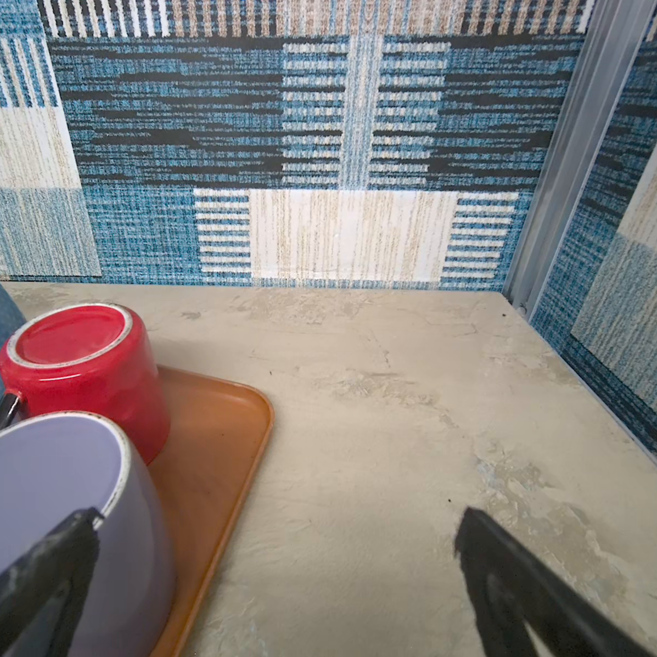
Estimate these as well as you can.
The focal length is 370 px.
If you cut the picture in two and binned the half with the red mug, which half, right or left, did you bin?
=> left
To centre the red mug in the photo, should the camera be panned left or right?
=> left
